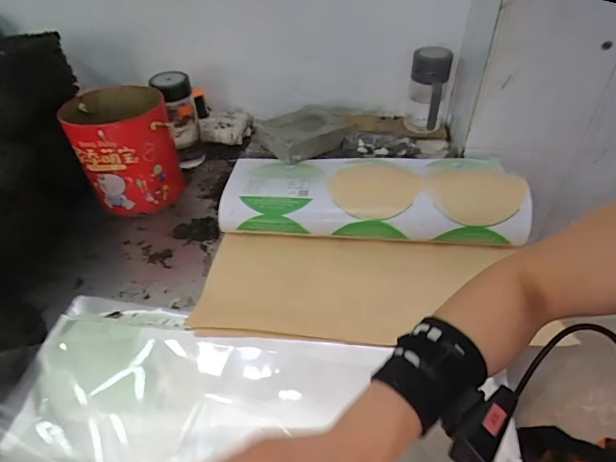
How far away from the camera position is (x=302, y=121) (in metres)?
0.832

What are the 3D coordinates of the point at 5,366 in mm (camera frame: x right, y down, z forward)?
(-354, 158, 485)

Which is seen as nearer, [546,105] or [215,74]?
[546,105]

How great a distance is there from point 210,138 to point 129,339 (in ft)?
1.766

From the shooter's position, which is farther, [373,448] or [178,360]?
[178,360]

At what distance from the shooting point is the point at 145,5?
0.881 meters

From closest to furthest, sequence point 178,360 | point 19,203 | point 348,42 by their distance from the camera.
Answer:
point 178,360
point 19,203
point 348,42

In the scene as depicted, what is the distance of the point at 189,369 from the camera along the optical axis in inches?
20.94

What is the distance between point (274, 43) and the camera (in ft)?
2.683

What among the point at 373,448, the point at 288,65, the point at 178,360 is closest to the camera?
the point at 373,448

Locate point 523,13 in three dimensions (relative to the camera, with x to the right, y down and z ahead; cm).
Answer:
(32.5, -32.9, 62.8)

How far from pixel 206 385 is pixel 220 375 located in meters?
0.020

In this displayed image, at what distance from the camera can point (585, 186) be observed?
2.659ft

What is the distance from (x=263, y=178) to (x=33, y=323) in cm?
41.2

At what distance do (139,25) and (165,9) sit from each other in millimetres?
87

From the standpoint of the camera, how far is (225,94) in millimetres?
1151

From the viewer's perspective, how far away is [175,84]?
776 millimetres

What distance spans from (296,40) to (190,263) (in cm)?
44.7

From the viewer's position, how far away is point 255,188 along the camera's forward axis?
28.67 inches

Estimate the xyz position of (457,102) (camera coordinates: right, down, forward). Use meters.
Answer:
(0.338, -0.291, 0.938)

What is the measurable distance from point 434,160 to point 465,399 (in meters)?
0.539

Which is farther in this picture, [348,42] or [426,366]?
[348,42]

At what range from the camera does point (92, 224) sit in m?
0.727
